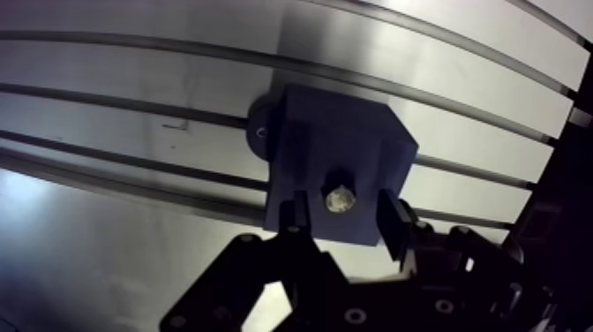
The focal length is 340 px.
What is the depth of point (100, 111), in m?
0.24
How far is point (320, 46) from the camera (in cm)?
21.6
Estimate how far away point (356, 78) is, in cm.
23.1
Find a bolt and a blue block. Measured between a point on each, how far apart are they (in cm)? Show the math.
Bolt: pixel (337, 198), depth ≈ 17.9 cm
Blue block: pixel (340, 141), depth ≈ 17.3 cm
Gap in the image plane ≈ 3.0 cm
Depth gap = 17.9 − 17.3 = 0.6 cm
Distance = √(gap in the image plane² + depth gap²) = √(3.0² + 0.6²) = 3.1 cm
